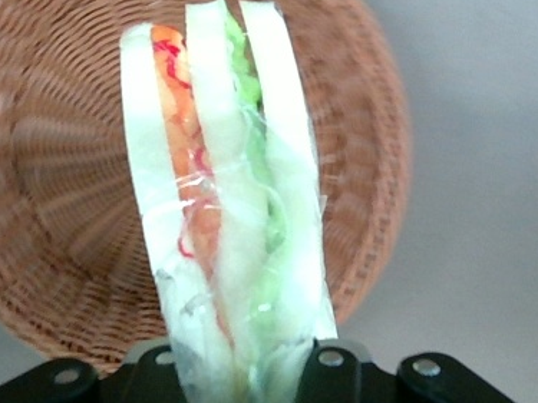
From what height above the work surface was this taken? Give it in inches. 14.5
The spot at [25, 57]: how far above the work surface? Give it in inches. 0.6
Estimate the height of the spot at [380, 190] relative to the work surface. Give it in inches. 2.2
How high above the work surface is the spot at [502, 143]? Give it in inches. 0.0
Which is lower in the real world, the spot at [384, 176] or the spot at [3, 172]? spot at [3, 172]
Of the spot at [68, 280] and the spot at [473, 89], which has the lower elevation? spot at [473, 89]
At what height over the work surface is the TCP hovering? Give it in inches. 8.4
